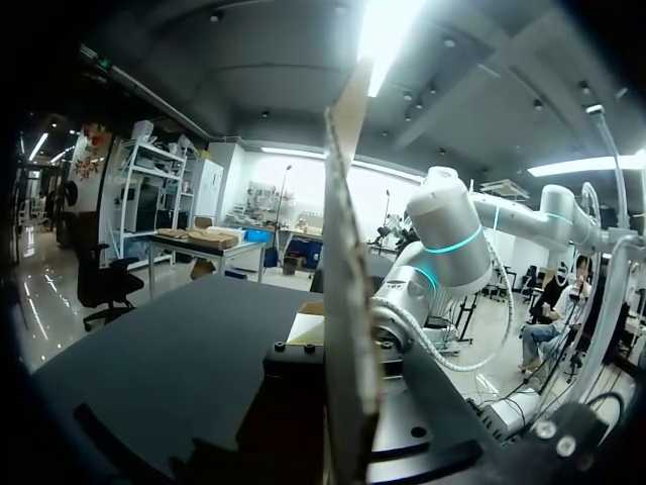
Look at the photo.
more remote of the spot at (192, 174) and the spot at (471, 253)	spot at (192, 174)
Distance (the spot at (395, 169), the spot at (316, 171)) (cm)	188
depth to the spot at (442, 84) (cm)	177
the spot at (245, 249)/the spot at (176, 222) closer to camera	spot at (245, 249)
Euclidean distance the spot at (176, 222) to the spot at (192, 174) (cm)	96
